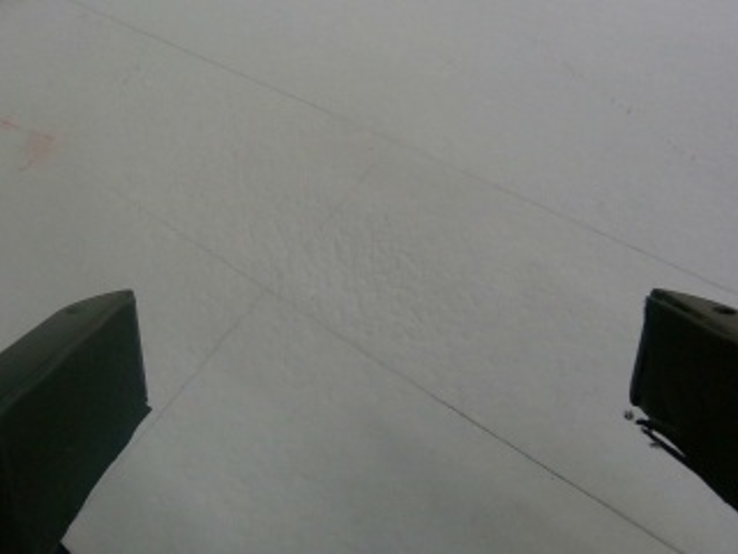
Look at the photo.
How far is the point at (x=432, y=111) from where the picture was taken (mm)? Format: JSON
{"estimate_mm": 245}
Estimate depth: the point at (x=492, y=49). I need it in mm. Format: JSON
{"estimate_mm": 266}
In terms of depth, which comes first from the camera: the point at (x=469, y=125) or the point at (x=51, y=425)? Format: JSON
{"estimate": "point at (x=51, y=425)"}
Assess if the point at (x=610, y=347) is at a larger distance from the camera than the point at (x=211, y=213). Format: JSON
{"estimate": false}
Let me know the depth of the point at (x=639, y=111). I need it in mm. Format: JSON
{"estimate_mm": 240}
